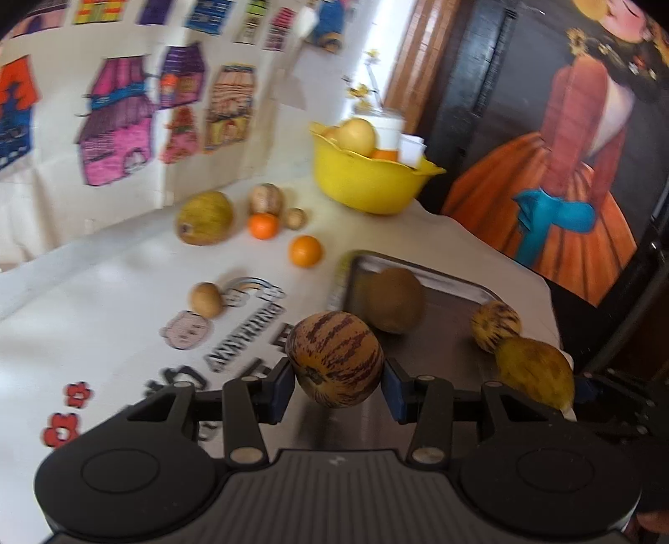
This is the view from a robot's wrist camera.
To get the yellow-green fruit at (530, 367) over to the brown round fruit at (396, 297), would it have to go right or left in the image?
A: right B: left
B
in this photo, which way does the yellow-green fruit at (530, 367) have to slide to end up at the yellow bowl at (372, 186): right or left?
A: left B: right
A
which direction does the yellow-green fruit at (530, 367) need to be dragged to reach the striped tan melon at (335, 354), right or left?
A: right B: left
B
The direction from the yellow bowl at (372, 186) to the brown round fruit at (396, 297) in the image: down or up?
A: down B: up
A
